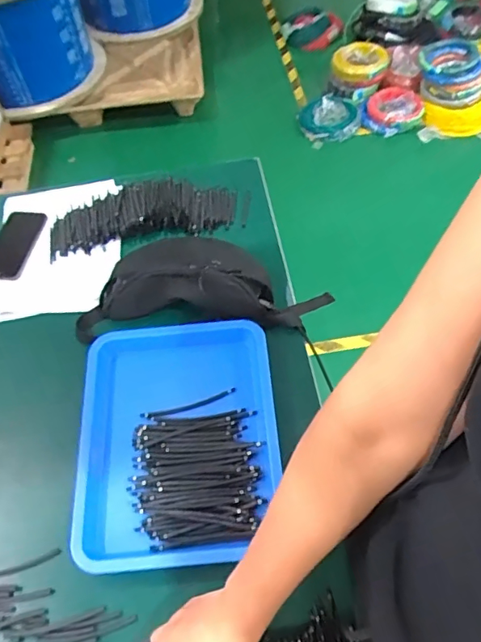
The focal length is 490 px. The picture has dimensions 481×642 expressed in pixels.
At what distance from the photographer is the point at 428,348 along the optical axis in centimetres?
29.0

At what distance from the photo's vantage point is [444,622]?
0.933 feet

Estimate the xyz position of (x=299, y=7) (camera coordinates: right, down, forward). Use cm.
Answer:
(29.5, -157.0, 248.7)

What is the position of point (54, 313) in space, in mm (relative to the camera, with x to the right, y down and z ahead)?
(-312, -12, 811)

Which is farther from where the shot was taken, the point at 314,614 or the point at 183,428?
the point at 183,428

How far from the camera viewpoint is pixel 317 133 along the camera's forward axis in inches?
84.58

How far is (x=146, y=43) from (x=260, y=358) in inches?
82.02

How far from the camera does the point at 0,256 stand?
2.808ft

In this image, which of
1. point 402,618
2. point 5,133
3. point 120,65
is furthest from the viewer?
point 120,65

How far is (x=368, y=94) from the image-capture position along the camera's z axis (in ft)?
7.197

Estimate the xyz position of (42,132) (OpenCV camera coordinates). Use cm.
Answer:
(-86.8, -82.6, 214.1)

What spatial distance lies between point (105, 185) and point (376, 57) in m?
1.729

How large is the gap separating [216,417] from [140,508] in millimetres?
156

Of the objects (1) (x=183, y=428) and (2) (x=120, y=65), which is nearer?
(1) (x=183, y=428)

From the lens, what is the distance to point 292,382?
767 millimetres

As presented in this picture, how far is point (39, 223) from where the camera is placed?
935 mm

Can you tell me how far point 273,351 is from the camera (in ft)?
2.526

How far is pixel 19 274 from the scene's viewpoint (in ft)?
2.770

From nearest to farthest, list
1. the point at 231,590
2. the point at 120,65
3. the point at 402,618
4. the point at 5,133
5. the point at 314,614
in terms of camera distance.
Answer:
the point at 402,618, the point at 231,590, the point at 314,614, the point at 5,133, the point at 120,65

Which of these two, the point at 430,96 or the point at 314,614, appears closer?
the point at 314,614

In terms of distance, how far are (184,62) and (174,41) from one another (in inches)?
9.68

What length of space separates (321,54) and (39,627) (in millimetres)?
2775

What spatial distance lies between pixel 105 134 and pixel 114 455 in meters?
1.951
